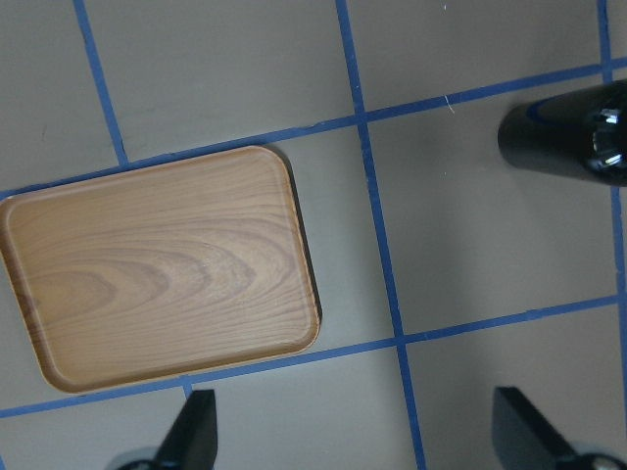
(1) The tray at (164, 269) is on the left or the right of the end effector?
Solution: Left.
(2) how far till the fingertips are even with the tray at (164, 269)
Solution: About 12 inches.
